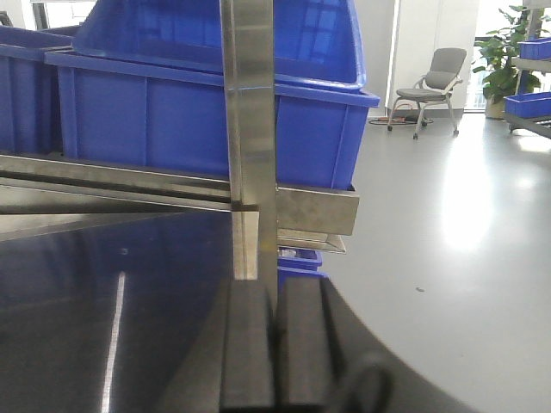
The distance from the camera to the surface at (497, 206) comes out to 8.5 ft.
The depth of the surface at (269, 97) is 1.8 ft.
The camera's distance to the surface at (423, 300) is greater than its distance to the surface at (71, 384) by 4.5 ft.
The range from the camera to the surface at (254, 30) is 1.7 ft.
The straight-line distance between the surface at (254, 30) and the surface at (71, 384) is 1.3 ft.
Between the surface at (521, 241) and the surface at (419, 318), the object deeper in the scene is the surface at (521, 241).
The surface at (423, 300) lies at a distance from the surface at (419, 318) of about 0.4 ft.
